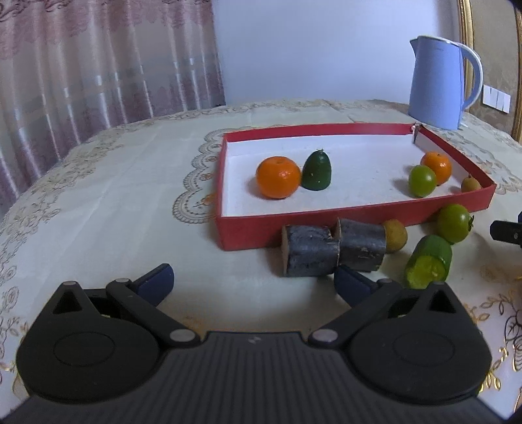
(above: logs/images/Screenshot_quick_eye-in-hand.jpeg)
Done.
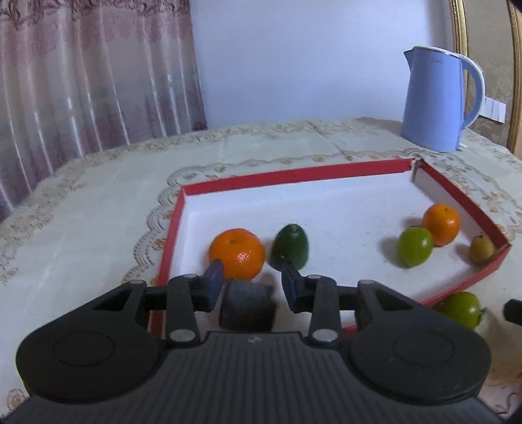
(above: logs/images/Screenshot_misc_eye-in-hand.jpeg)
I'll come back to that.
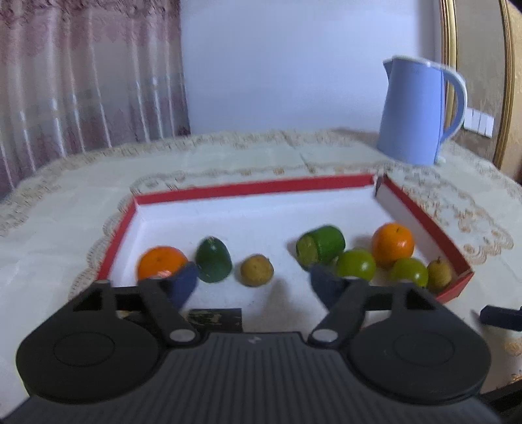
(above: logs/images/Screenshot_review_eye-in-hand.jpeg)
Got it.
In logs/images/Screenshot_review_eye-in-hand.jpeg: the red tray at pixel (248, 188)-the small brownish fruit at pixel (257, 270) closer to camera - The small brownish fruit.
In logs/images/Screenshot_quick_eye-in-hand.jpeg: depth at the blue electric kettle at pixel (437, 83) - 0.392 metres.
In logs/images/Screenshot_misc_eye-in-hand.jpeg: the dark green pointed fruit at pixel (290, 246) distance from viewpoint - 0.178 metres.
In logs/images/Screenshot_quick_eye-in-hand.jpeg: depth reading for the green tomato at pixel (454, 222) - 0.155 metres.
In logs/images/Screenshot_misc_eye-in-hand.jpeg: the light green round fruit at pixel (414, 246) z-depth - 0.167 metres.
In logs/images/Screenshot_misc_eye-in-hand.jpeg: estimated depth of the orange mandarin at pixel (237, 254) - 0.170 metres.
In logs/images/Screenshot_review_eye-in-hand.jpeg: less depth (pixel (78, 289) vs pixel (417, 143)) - Pixel (78, 289).
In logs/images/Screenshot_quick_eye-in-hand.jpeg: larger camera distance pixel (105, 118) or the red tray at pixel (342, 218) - Pixel (105, 118).
